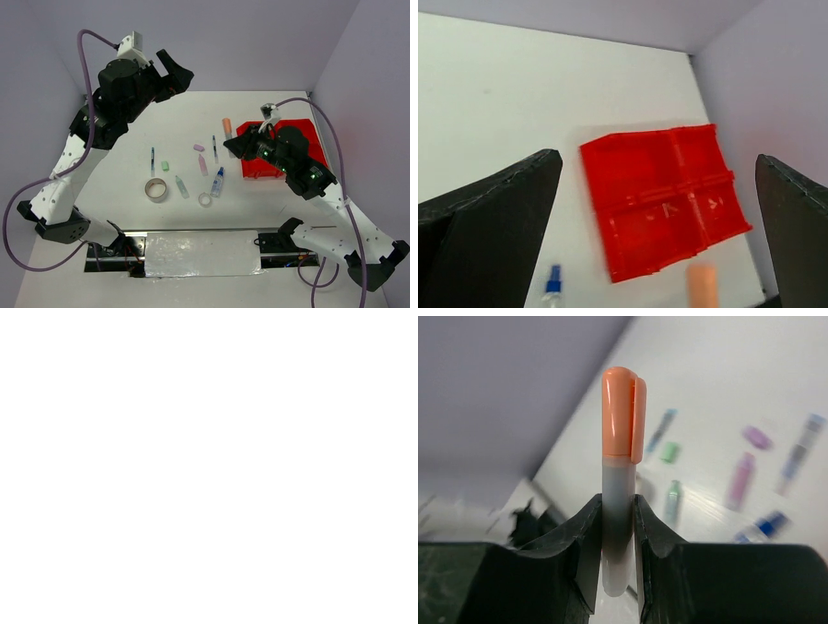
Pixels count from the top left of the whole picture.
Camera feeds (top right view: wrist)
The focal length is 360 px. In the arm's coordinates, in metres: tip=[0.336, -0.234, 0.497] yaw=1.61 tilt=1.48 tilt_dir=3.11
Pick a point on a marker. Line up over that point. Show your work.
Marker: pixel (701, 294)
Spot straight below the gripper: (442, 290)
Offset right in the picture ≈ 0.138 m
Offset up in the picture ≈ -0.026 m
Picture right, in the arm's axes = (cos(yaw), sin(yaw)) = (cos(1.61), sin(1.61)) = (-0.039, 0.999)
Picture up, in the arm's axes = (-sin(yaw), cos(yaw)) = (-0.999, -0.039)
Move = offset right × picture right + offset up × picture up = 0.138 × (-0.039, 0.999) + (-0.026) × (-0.999, -0.039) = (0.021, 0.139) m
Target = tip + move = (0.336, -0.234) + (0.021, 0.139) = (0.357, -0.095) m
Length of the move = √(0.021² + 0.139²) = 0.141 m
Lined up before the move (within 0.02 m)? 0.141 ≥ 0.02, so no
